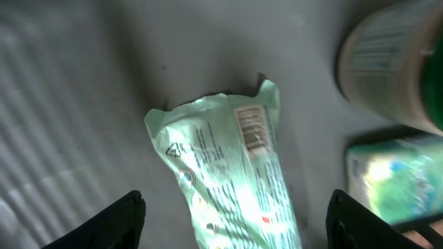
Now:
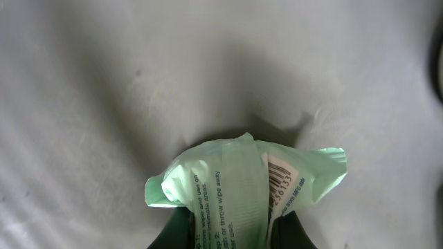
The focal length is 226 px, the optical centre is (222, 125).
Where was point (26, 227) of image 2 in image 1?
[73, 173]
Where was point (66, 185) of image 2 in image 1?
[106, 141]
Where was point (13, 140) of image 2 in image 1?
[73, 109]
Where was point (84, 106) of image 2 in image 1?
[126, 87]
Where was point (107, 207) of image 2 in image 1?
[134, 158]
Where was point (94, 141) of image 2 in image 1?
[130, 111]
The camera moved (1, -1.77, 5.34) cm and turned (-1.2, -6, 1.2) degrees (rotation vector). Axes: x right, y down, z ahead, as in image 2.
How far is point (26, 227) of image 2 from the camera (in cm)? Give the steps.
Same point in image 1: (73, 173)
Lens distortion: small
Without the rotation = (73, 173) rotated by (1.2, 6, -1.2) degrees = (106, 168)
Disparity in x = 106 - 26 = 80 px
Pixels from centre = 106 - 222 = -116 px
Depth = (focal length * move right - pixels from centre * move ahead) / disparity = (226 * 1 - (-116) * 5.34) / 80 = (226 - (-619.44)) / 80 = 845.44 / 80 = 10.6 cm
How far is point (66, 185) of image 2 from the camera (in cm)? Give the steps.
Same point in image 1: (106, 141)
Lens distortion: small
Without the rotation = (106, 141) rotated by (1.2, 6, -1.2) degrees = (135, 138)
Disparity in x = 135 - 66 = 69 px
Pixels from centre = 135 - 222 = -87 px
Depth = (focal length * move right - pixels from centre * move ahead) / disparity = (226 * 1 - (-87) * 5.34) / 69 = (226 - (-464.58)) / 69 = 690.58 / 69 = 10.0 cm
